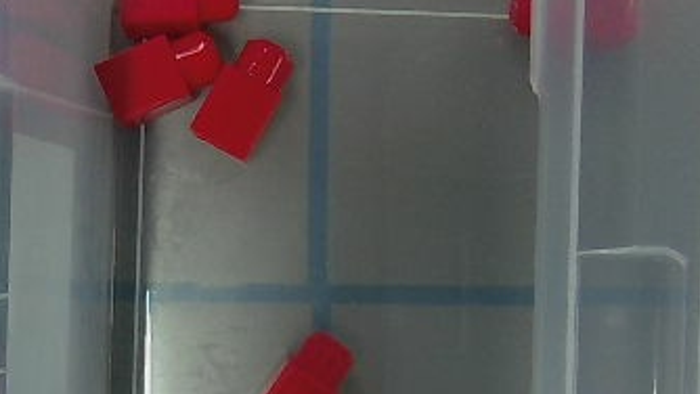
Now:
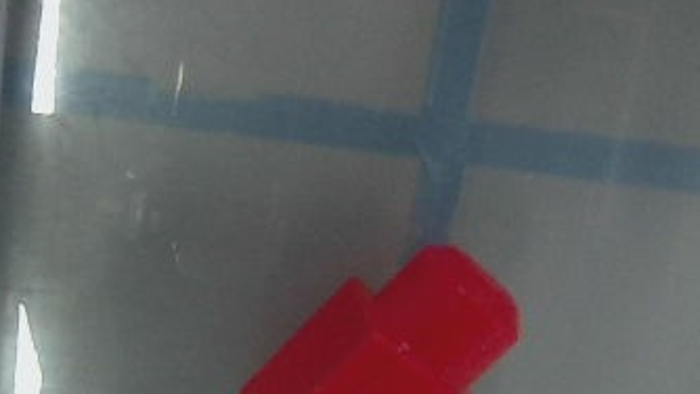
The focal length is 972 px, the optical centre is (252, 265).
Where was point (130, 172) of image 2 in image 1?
[193, 321]
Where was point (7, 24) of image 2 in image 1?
[140, 268]
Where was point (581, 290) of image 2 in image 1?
[391, 351]
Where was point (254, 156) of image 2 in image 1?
[242, 308]
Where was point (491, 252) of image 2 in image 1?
[348, 338]
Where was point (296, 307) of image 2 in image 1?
[269, 372]
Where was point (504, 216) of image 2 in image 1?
[350, 322]
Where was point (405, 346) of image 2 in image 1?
[305, 370]
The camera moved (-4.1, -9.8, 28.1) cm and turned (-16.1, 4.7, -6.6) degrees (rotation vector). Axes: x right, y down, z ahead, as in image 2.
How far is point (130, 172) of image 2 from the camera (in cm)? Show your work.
Same point in image 1: (193, 321)
Lens distortion: small
Corrected for the turn = (193, 321) rotated by (16.1, -4.7, 6.6) degrees = (119, 32)
Disparity in y = 32 - 172 = -140 px
Pixels from centre = 32 - 265 = -233 px
Depth = (focal length * move down - pixels from centre * move ahead) / disparity = (972 * (-9.8) - (-233) * 28.1) / (-140) = (-9525.6 - (-6547.3)) / (-140) = -2978.3 / (-140) = 21.3 cm
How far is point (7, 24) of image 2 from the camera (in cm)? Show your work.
Same point in image 1: (140, 268)
Lens distortion: small
Corrected for the turn = (140, 268) rotated by (16.1, -4.7, 6.6) degrees = (68, -32)
Disparity in x = 68 - 7 = 61 px
Pixels from centre = 68 - 252 = -184 px
Depth = (focal length * move right - pixels from centre * move ahead) / disparity = (972 * (-4.1) - (-184) * 28.1) / 61 = (-3985.2 - (-5170.4)) / 61 = 1185.2 / 61 = 19.4 cm
